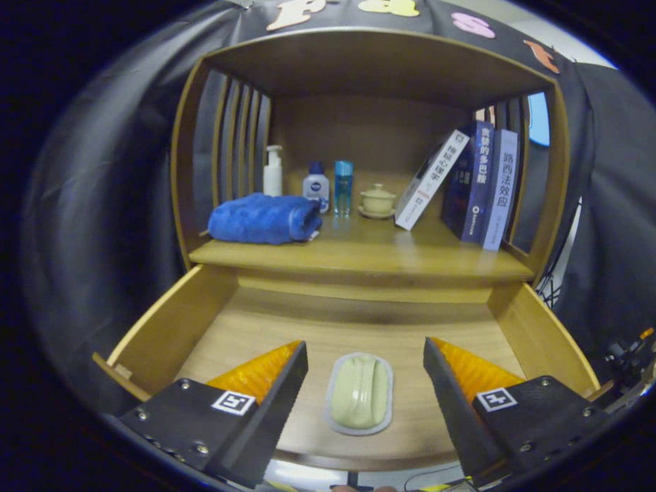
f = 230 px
**Compute the depth of the desk @ (362, 253) in camera coordinates.**
The depth is 32.6 centimetres.

**how far the saucer @ (378, 216) from the folded blue towel @ (263, 218)**
They're about 26.0 centimetres apart.

**If I drew a straight line from the white pump bottle @ (273, 171) to the desk @ (362, 253), how long would it be?**
The distance is about 32.3 centimetres.

**Could you work out the distance between the surface at (441, 216) and the small blue-capped bottle @ (316, 185)?**
About 32.1 centimetres.

**is the saucer @ (378, 216) further away than 120 centimetres from cam**
no

**Can you tell how far the white pump bottle @ (273, 171) is from the camera?**
That's 50.1 centimetres.

